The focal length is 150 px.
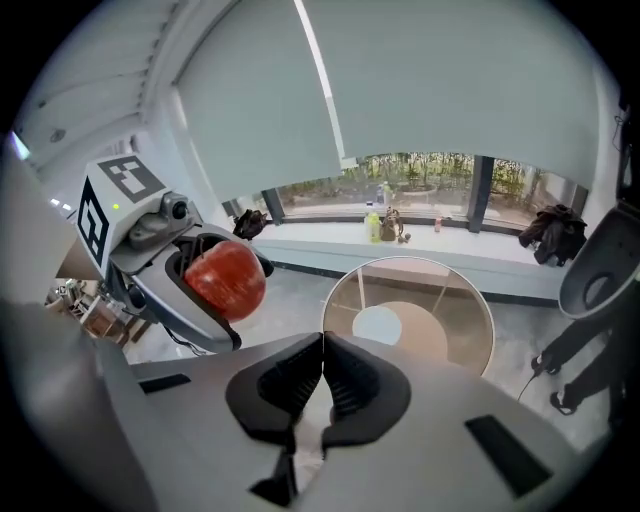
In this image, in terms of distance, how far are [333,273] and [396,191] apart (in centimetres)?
89.5

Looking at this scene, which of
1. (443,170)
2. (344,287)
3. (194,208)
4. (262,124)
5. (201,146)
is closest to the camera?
(344,287)

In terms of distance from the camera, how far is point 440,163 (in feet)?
2.585

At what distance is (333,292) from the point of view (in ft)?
2.171

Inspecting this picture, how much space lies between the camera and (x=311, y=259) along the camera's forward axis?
1.391 m

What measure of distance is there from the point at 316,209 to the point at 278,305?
39.76 inches

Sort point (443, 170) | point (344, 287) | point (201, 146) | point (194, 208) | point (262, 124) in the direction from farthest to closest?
point (194, 208), point (201, 146), point (262, 124), point (443, 170), point (344, 287)

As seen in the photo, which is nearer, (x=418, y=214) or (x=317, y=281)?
(x=418, y=214)

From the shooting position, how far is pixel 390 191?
109.4cm

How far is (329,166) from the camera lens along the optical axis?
0.992 m

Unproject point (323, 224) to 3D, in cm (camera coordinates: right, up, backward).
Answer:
(1.4, 31.2, -140.4)

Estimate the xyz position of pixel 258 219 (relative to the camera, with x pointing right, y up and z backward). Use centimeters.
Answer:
(-73.7, 44.2, -164.8)

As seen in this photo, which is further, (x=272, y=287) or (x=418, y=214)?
(x=272, y=287)

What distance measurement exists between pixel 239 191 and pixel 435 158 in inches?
75.21

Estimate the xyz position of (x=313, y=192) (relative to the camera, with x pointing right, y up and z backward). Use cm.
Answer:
(-8.3, 63.4, -139.9)

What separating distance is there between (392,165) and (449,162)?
0.412 m

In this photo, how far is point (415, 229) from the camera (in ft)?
3.311

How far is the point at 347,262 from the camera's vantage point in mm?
1213

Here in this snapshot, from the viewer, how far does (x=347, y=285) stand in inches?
26.93

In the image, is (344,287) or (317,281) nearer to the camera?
(344,287)

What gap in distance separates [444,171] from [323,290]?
135.2cm

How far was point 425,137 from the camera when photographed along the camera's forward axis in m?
0.621

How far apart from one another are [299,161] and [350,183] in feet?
1.495
